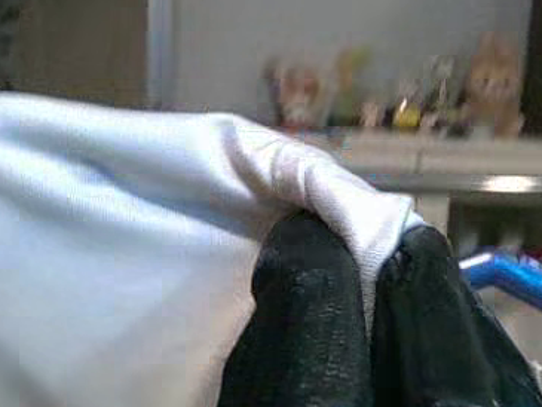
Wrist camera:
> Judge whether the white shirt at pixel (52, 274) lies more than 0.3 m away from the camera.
Nope
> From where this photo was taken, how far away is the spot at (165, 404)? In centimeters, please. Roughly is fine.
It's 11 cm away.
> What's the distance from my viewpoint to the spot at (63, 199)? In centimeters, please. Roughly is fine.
I'd estimate 12 cm.
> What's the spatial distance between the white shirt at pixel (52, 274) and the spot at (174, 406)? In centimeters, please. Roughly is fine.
It's about 4 cm.
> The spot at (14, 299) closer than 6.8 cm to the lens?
Nope
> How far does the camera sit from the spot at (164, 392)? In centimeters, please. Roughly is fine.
About 11 cm.
